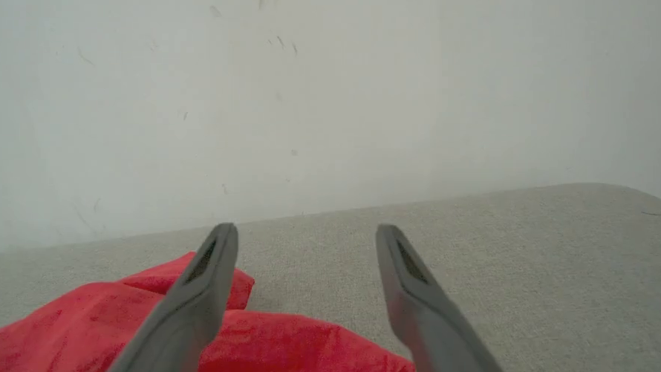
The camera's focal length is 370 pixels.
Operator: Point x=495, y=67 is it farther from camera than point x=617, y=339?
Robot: yep
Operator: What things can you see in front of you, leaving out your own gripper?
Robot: red cloth, grey surface, pale wall
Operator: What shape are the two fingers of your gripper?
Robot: They are long and narrow with rounded tips.
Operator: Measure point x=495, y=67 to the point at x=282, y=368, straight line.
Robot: 49.8 cm
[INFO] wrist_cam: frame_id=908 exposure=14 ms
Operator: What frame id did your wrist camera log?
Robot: 908
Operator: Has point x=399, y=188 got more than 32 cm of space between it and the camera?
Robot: yep
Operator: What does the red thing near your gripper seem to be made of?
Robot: It seems to be made of soft fabric.
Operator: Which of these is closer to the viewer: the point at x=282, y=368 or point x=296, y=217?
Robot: the point at x=282, y=368
